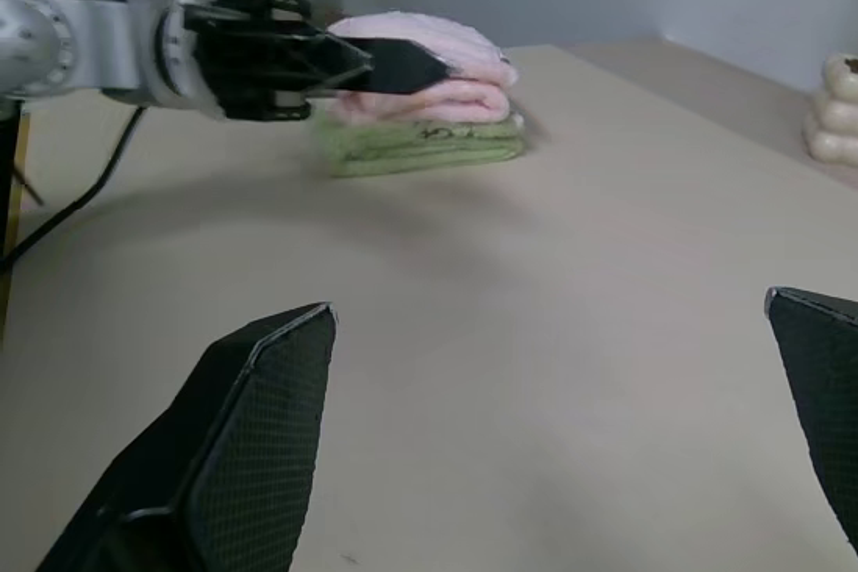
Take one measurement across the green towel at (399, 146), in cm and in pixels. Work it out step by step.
Actual size ~ 16.6 cm
Endpoints: (320, 146), (524, 148)
Size in the image = sqrt((524 - 320)**2 + (148 - 146)**2) = 204 px
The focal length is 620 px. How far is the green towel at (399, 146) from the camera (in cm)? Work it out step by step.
Depth = focal length * actual size / size in the image = 620 * 16.6 / 204 = 50.5 cm
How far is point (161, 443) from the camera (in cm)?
6.1
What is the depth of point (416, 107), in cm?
47.1
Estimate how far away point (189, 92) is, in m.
0.328
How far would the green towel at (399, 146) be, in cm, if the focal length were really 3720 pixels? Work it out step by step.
Depth = focal length * actual size / size in the image = 3720 * 16.6 / 204 = 302.7 cm
